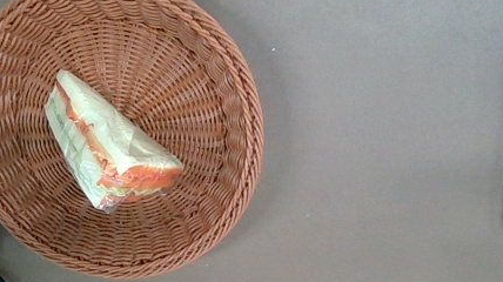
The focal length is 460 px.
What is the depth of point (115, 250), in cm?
48.4
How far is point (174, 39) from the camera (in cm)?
43.8
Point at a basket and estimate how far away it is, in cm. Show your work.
Position in the image: (122, 31)
Opposite edges: (7, 228), (214, 21)
Span in the image = √((214 − 7)² + (228 − 21)²) = 293 px
True span ≈ 28.8 cm
Distance = focal length × true span / span in the image = 460 × 28.8 / 293 = 45.2 cm
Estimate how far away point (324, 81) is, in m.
0.46
